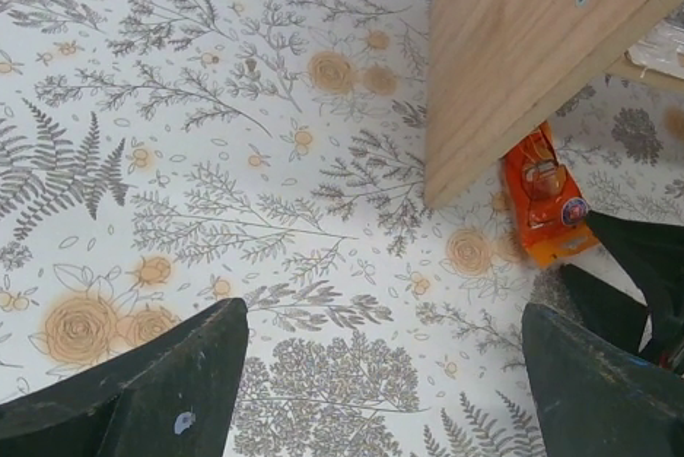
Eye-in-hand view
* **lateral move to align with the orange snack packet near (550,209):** 130 mm to the right.
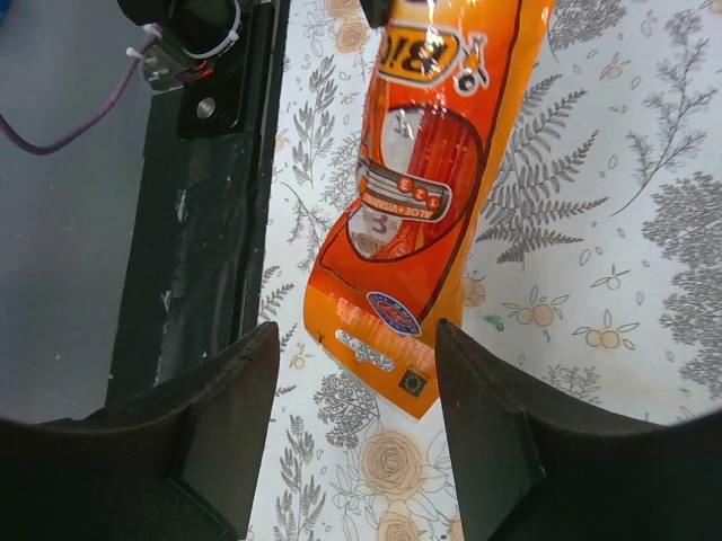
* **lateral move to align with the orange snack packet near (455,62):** 26 mm to the right.
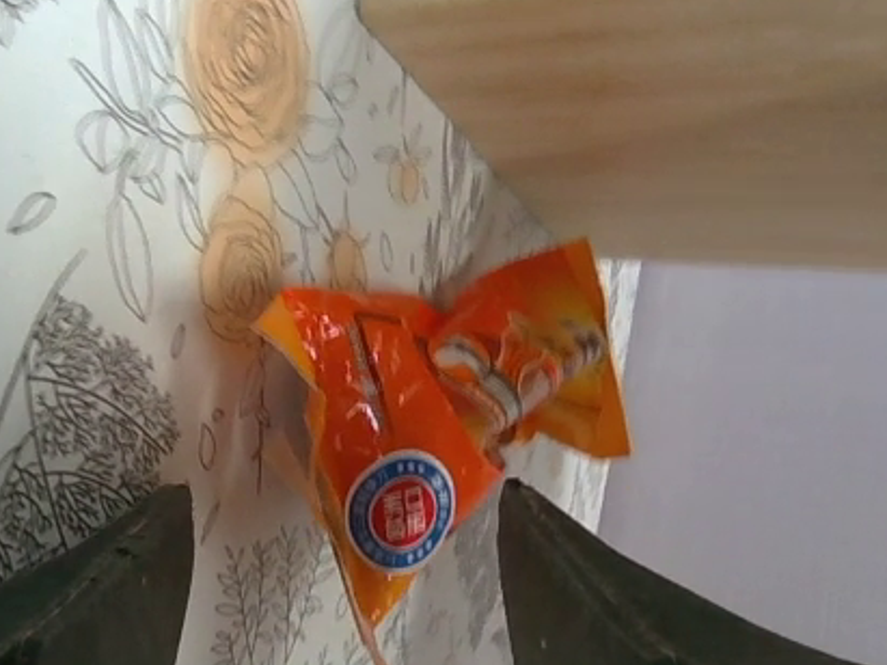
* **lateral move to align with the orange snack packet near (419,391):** 15 mm to the right.
